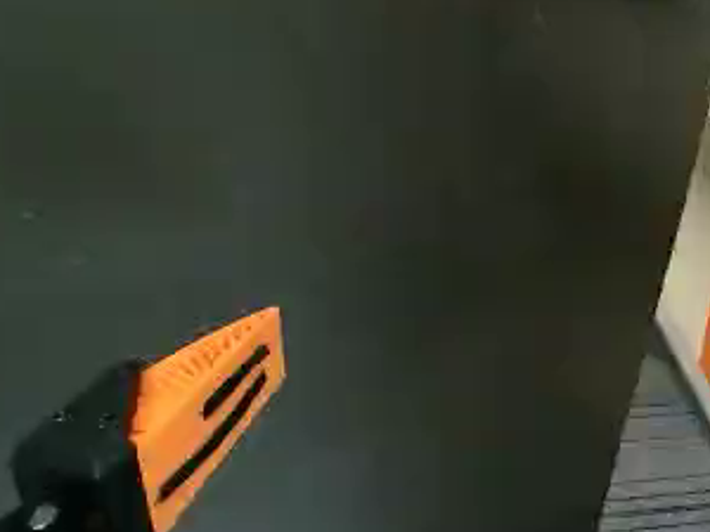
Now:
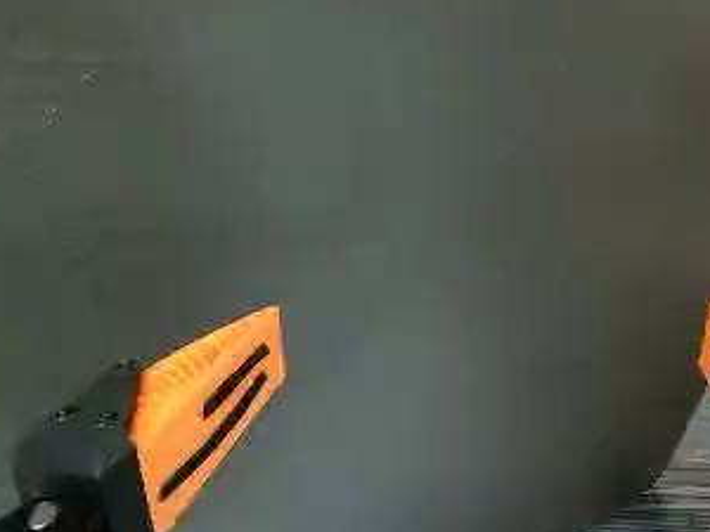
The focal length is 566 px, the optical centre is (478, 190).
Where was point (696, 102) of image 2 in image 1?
[403, 282]
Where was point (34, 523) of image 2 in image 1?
on the gripper
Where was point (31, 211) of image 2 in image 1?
out of view
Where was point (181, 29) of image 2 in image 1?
out of view
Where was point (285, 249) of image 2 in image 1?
out of view
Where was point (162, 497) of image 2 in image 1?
on the gripper
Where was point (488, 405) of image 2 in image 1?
out of view
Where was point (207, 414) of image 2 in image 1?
on the gripper
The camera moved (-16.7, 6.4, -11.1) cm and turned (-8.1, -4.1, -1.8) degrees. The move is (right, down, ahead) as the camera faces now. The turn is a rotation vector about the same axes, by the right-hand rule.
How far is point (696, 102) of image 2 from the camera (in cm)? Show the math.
In image 1: (403, 282)
Lens distortion: small
Corrected for the turn = (403, 282) rotated by (8.1, 4.1, 1.8) degrees = (443, 199)
Shift in x = 443 - 696 = -253 px
Pixels from centre = 443 - 478 = -35 px
Depth = (focal length * move right - pixels from centre * move ahead) / shift = (566 * (-16.7) - (-35) * (-11.1)) / (-253) = (-9452.2 - 388.5) / (-253) = -9840.7 / (-253) = 38.9 cm
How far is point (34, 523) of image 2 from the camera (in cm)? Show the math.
In image 1: it moves with the camera, so can't triangulate
Depth ~ 10.0 cm
